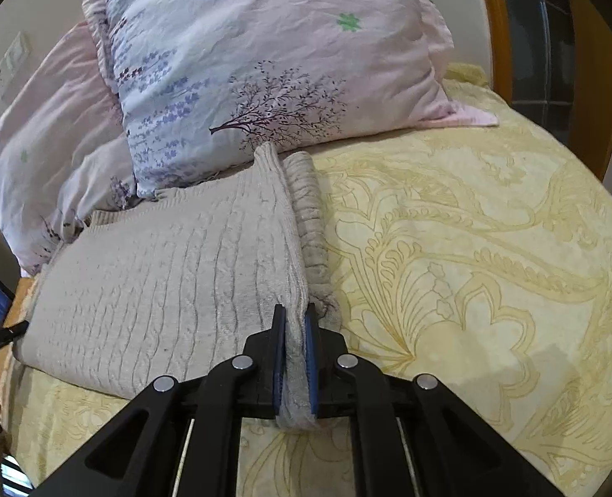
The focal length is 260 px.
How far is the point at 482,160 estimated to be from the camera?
193mm

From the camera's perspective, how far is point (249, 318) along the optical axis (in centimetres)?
12.8

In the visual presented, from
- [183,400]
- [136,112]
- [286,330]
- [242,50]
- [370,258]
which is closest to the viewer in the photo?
[183,400]

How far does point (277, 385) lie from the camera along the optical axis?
0.239 ft

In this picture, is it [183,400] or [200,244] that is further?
[200,244]

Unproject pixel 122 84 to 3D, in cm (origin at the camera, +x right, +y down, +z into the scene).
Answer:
(-23.4, -21.4, 21.3)

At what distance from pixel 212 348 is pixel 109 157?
1.085ft

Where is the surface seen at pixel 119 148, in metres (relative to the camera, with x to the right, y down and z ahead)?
(-0.266, -0.145, 0.273)

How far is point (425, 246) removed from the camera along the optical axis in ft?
0.498

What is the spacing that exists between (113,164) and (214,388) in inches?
14.37

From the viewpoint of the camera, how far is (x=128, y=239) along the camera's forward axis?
0.712 ft

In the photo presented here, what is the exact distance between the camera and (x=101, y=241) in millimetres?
247

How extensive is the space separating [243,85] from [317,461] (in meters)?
0.290

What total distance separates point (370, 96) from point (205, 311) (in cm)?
23.6

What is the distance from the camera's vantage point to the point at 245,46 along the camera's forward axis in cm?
18.0

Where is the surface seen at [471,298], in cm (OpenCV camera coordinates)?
(9.4, 2.8, 12.1)

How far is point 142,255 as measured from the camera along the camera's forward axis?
18.7 centimetres

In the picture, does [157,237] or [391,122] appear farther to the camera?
[391,122]

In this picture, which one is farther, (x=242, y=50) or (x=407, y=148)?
(x=407, y=148)

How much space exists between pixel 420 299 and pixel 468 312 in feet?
0.097

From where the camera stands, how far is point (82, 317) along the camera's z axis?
155 millimetres

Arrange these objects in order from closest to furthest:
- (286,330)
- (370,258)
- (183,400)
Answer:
(183,400)
(286,330)
(370,258)

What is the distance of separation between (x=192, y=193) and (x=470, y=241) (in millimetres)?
266
